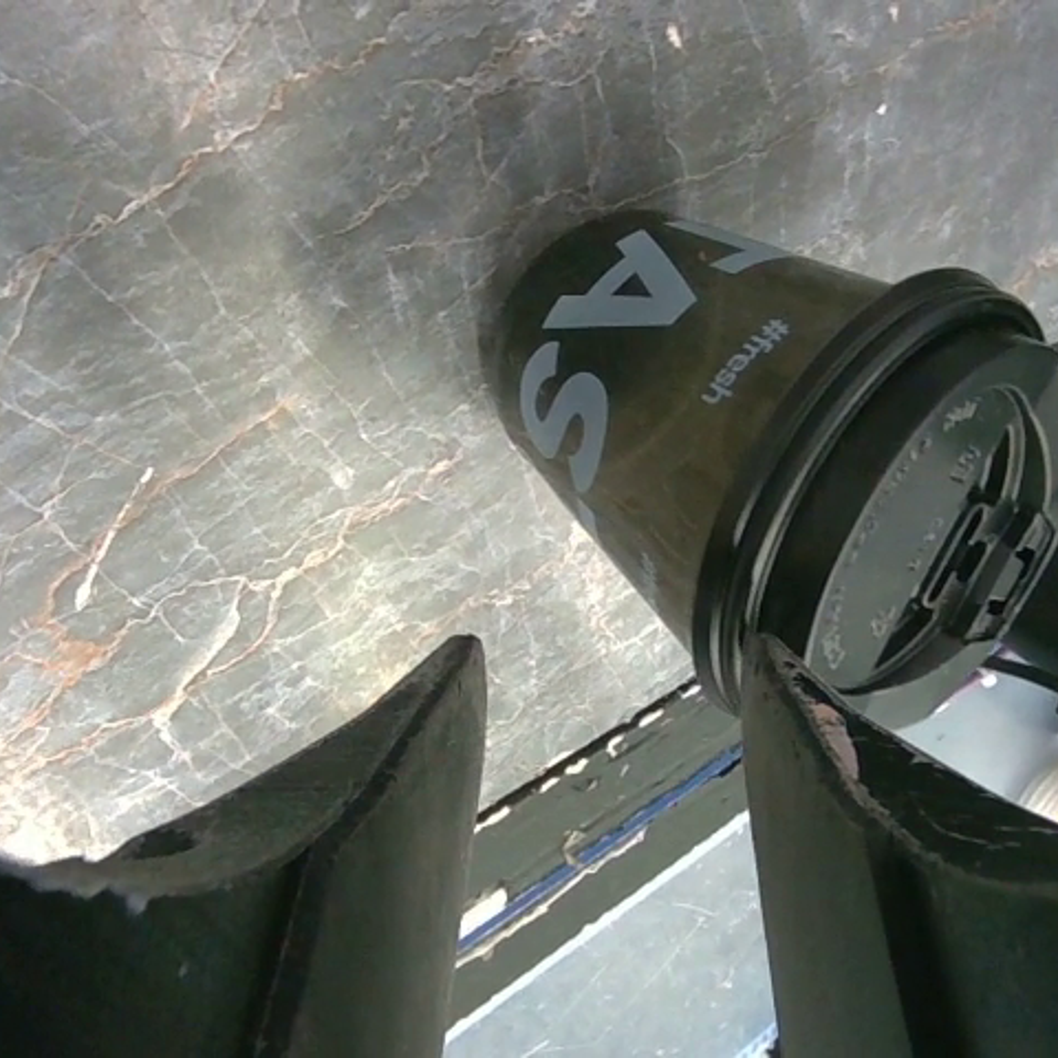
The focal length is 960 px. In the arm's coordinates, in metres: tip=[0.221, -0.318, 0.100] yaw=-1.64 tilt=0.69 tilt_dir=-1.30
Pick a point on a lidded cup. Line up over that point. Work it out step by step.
Lidded cup: pixel (664, 419)
Spot straight below the gripper: (352, 413)
Offset right in the picture ≈ 0.030 m
Offset up in the picture ≈ 0.020 m
Picture right, in the arm's axes = (cos(yaw), sin(yaw)) = (cos(-1.64), sin(-1.64)) = (-0.069, -0.998)
Picture up, in the arm's axes = (-sin(yaw), cos(yaw)) = (0.998, -0.069)
Move = offset right × picture right + offset up × picture up = 0.030 × (-0.069, -0.998) + 0.020 × (0.998, -0.069) = (0.018, -0.031) m
Target = tip + move = (0.221, -0.318) + (0.018, -0.031) = (0.239, -0.349) m
Distance to move = √(0.018² + (-0.031)²) = 0.036 m
Already lined up (within 0.02 m)? 0.036 ≥ 0.02, so no
